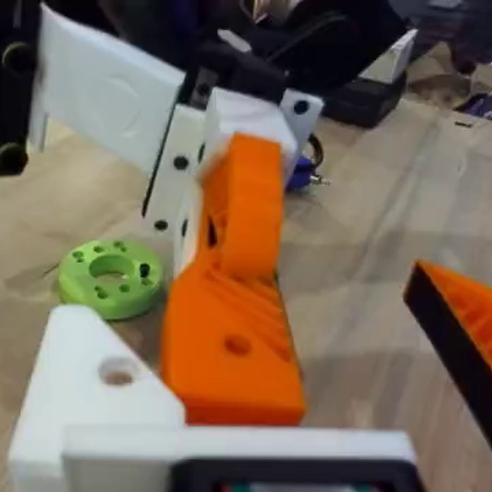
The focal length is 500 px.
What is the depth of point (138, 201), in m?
0.549
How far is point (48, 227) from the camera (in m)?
0.498
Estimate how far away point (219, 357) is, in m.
0.139
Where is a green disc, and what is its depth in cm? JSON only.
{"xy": [110, 268], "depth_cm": 43.9}
